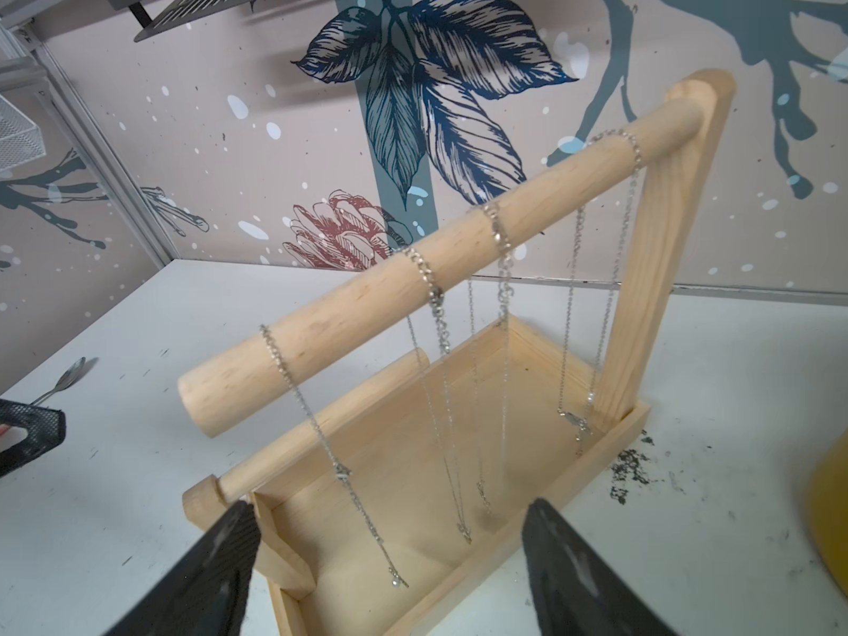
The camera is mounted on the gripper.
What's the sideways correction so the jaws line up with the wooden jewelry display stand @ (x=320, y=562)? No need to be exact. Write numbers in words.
Six centimetres left
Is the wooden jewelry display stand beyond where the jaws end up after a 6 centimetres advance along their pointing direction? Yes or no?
Yes
